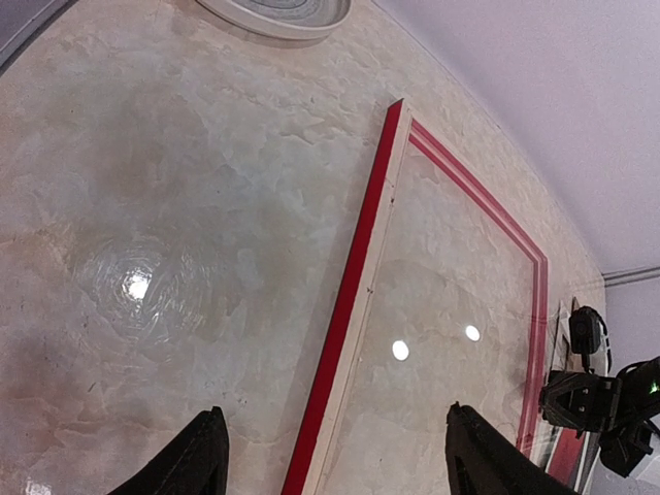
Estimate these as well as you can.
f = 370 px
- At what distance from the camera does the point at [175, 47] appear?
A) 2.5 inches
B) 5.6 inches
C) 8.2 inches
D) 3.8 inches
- C
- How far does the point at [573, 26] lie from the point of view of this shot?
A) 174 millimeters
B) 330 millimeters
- B
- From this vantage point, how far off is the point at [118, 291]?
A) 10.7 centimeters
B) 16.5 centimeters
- B
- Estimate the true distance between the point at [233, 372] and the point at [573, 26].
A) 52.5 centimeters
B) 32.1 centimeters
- A
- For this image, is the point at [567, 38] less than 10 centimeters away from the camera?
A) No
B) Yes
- A
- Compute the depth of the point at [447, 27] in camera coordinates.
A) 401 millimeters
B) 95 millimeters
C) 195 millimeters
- A
